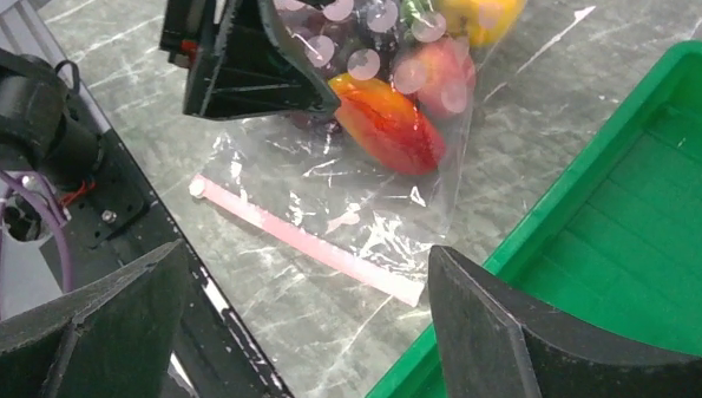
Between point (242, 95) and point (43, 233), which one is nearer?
point (242, 95)

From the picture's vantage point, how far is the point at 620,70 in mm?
456

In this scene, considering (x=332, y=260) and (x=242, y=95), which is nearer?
(x=242, y=95)

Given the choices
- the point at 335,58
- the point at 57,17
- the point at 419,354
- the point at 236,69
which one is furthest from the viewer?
the point at 57,17

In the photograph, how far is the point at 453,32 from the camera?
41.0 centimetres

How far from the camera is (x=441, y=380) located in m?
0.385

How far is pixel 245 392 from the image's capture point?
1.359 ft

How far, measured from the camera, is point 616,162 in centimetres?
42.2

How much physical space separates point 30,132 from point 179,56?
230mm

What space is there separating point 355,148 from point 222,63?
0.245 m

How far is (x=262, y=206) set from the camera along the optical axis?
18.69 inches

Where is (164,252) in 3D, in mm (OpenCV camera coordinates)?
(-49, 14, 131)

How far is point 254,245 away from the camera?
18.16 inches

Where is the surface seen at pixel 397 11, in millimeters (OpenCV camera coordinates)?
(35, -147, 400)

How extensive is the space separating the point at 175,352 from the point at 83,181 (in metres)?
0.203

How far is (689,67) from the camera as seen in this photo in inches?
15.53

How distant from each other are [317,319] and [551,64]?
1.013 feet
